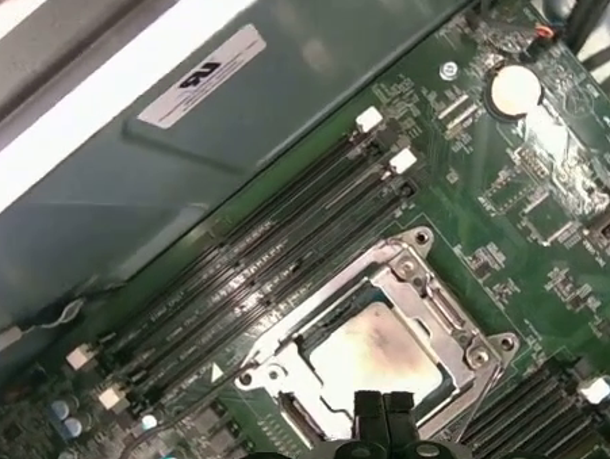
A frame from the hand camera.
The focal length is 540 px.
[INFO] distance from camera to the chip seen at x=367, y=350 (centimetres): 21.5
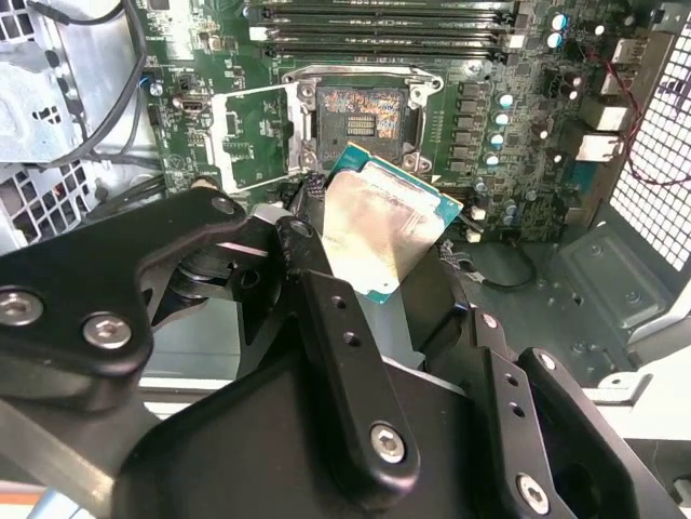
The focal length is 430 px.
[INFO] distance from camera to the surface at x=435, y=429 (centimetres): 7.8
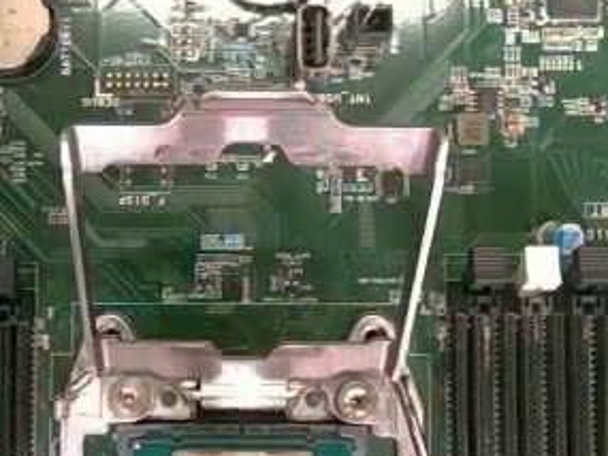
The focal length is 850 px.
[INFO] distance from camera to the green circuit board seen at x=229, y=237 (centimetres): 18.0
